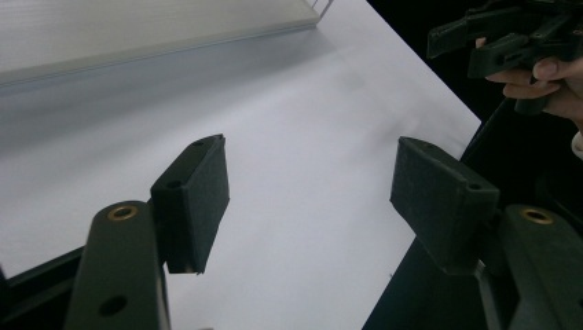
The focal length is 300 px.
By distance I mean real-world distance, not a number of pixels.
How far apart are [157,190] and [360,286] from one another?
208 mm

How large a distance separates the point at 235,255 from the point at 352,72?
0.983 ft

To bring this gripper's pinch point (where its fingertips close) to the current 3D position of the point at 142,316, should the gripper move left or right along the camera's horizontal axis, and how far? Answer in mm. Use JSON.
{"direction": "left", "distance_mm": 28}

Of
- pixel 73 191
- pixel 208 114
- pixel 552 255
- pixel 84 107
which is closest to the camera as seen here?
pixel 552 255

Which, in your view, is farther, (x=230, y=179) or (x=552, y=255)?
(x=230, y=179)

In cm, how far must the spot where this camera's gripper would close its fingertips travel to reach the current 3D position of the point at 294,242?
13.8

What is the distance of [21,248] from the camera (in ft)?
0.494

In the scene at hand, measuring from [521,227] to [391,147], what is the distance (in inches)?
11.94

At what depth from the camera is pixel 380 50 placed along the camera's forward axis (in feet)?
1.571

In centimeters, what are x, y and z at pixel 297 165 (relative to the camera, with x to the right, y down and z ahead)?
(0.5, 0.0, 27.0)

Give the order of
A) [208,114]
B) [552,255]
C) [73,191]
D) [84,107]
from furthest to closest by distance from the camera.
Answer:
[208,114] > [84,107] > [73,191] > [552,255]

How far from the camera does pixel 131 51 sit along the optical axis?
22.9 cm

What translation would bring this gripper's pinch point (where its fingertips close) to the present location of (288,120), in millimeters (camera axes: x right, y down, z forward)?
(-8, -39, 186)

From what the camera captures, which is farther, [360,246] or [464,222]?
[360,246]

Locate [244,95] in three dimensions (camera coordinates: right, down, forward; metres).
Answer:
(-0.045, -0.066, 0.281)

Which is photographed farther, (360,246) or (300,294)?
(360,246)

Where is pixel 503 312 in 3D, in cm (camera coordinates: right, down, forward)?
(4.6, 3.2, 6.5)

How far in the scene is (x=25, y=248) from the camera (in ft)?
0.496

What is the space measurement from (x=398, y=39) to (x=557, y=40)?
13.60 inches

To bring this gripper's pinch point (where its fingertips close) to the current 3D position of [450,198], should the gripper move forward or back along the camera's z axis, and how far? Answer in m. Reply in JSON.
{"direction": "back", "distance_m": 0.028}

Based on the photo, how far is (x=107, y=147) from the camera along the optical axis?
0.196 meters

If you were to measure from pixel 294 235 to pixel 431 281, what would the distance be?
14.9cm

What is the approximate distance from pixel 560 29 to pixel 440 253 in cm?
25.5

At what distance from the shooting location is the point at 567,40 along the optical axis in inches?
8.74

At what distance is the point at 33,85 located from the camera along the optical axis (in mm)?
191

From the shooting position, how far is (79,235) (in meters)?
0.165

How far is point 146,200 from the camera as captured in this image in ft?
0.628
